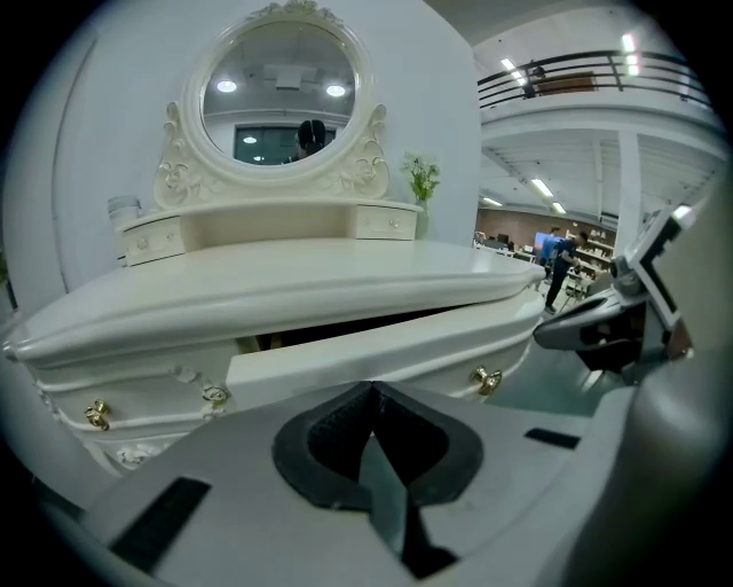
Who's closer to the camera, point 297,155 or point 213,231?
point 213,231

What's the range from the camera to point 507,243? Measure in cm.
462.2

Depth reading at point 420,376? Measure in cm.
12.0

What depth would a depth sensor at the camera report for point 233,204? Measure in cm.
26.3

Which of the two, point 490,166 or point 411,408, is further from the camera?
point 490,166

